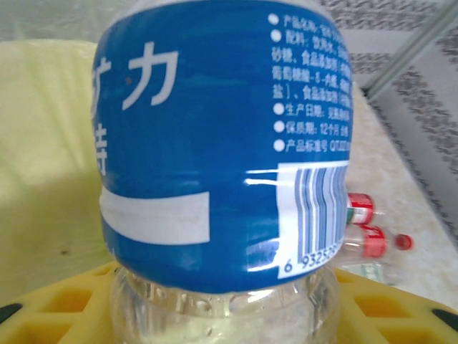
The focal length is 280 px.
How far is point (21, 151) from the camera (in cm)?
27.3
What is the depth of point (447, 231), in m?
0.681
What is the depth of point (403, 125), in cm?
75.1
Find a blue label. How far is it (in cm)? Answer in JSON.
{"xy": [215, 143], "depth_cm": 5.7}
